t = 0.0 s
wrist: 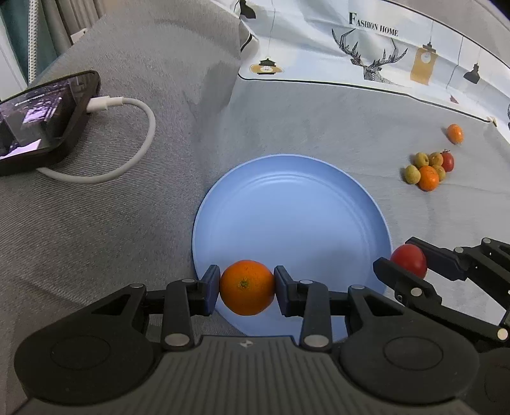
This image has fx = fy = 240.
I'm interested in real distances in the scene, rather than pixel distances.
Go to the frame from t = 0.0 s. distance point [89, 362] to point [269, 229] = 20 centimeters
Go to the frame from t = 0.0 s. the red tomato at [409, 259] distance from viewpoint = 14 centimeters
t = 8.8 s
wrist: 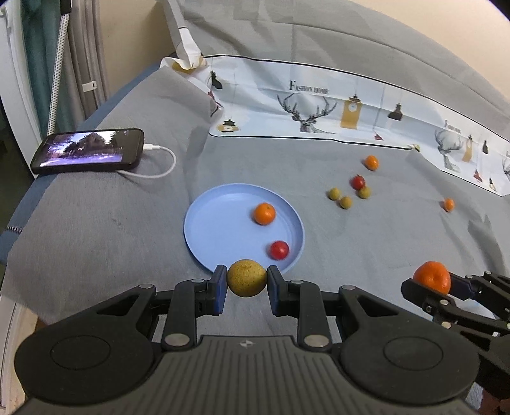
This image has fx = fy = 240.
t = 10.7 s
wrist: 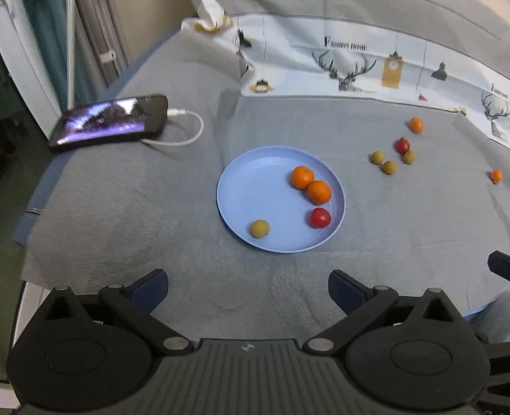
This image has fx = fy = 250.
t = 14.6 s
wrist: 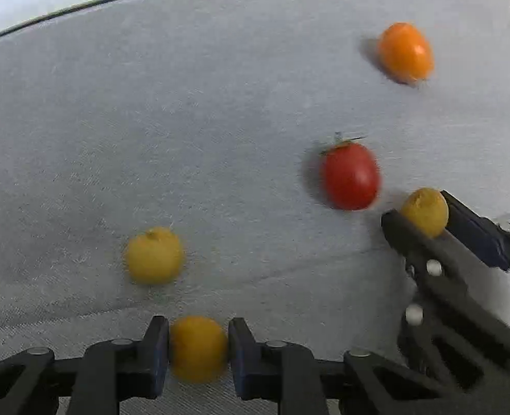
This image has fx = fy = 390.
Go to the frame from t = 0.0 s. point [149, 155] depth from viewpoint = 16 centimeters
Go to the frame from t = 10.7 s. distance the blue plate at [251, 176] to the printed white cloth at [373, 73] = 51 centimeters
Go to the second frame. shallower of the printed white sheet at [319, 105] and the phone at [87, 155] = the phone
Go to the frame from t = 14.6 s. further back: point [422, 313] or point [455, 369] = point [422, 313]
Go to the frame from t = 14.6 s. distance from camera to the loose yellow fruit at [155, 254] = 15 centimeters
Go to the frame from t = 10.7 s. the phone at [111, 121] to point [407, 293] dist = 46 centimeters
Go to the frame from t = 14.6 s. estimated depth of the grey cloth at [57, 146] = 17 centimeters
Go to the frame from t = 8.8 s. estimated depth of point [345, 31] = 49 centimeters
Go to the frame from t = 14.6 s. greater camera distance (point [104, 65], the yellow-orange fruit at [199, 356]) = point [104, 65]
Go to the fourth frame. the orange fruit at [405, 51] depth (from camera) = 21 centimeters
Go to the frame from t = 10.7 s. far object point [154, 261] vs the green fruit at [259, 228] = the green fruit at [259, 228]
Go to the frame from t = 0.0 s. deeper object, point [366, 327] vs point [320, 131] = point [320, 131]
